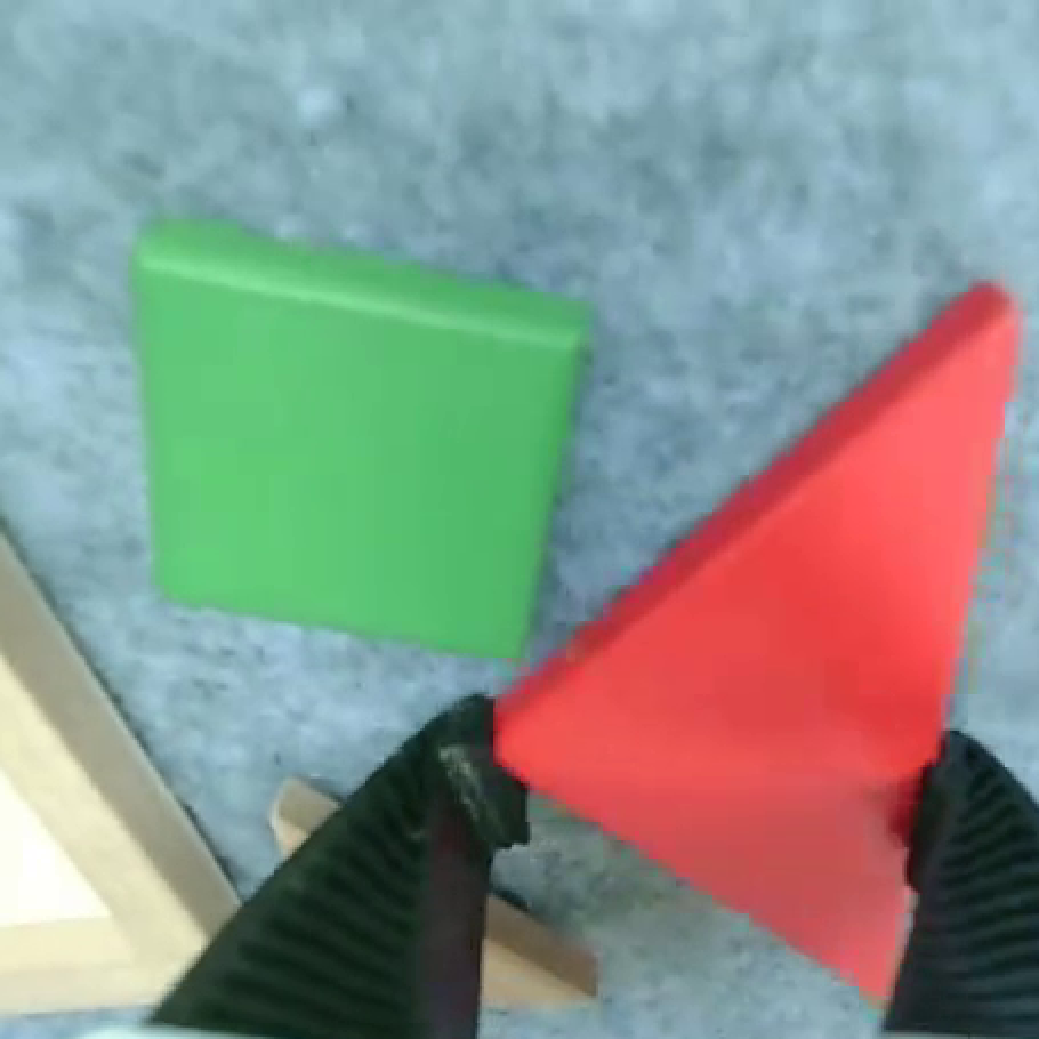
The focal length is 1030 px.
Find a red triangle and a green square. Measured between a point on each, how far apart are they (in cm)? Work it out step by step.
Red triangle: pixel (788, 665), depth ≈ 10.0 cm
Green square: pixel (352, 435), depth ≈ 8.6 cm
Difference in the image plane ≈ 4.3 cm
Depth difference = 10.0 - 8.6 = 1.4 cm
Distance = √(difference in the image plane² + depth difference²) = √(4.3² + 1.4²) = 4.5 cm
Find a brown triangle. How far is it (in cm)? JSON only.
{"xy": [521, 941], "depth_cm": 13.0}
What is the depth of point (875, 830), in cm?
11.4
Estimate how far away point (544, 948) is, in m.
0.133
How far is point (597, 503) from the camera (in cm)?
10.1
